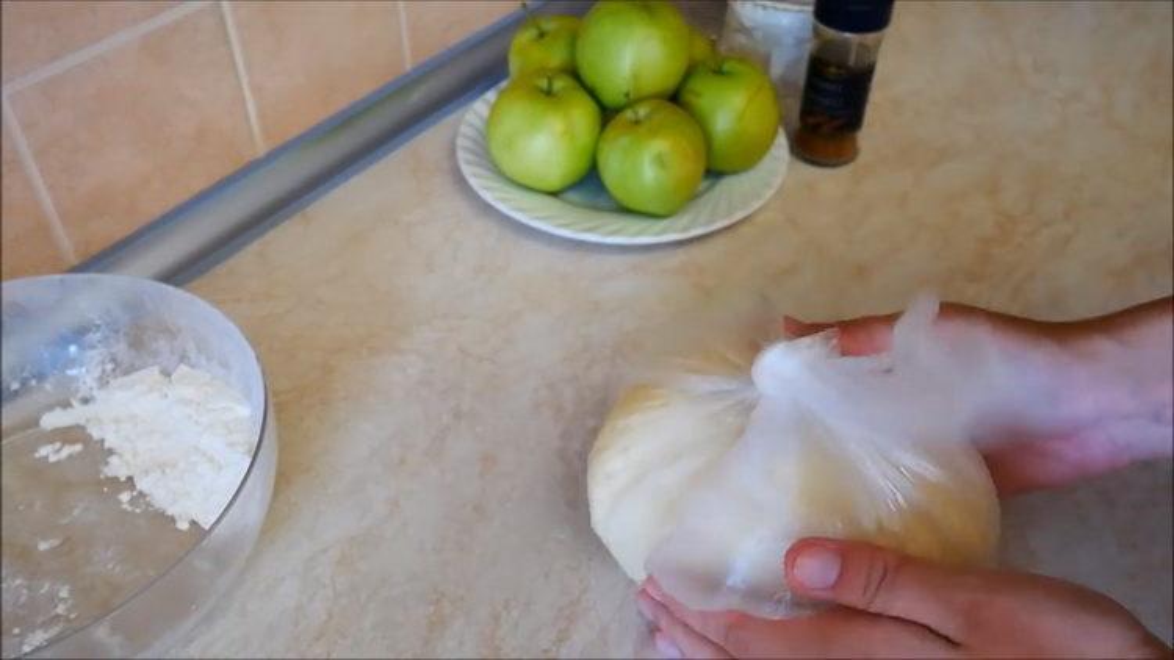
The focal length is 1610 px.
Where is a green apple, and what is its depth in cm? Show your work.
Position in the image: (543, 130)
Endpoints: (540, 190), (547, 71)
Span in the image = √((547 − 540)² + (190 − 71)²) = 119 px
Physical span ≈ 7.1 cm
Depth = focal length × physical span / span in the image = 1610 × 7.1 / 119 = 96.1 cm
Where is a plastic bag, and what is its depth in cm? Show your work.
Position in the image: (795, 465)
Endpoints: (592, 512), (986, 402)
Span in the image = √((986 − 592)² + (512 − 402)²) = 409 px
Physical span ≈ 19.3 cm
Depth = focal length × physical span / span in the image = 1610 × 19.3 / 409 = 76.0 cm
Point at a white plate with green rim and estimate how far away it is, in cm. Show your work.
Position in the image: (601, 208)
Endpoints: (467, 180), (761, 205)
Span in the image = √((761 − 467)² + (205 − 180)²) = 295 px
Physical span ≈ 18.0 cm
Depth = focal length × physical span / span in the image = 1610 × 18.0 / 295 = 98.2 cm
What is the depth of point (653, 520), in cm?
76.1
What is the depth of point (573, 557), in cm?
80.3
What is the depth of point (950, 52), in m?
1.188
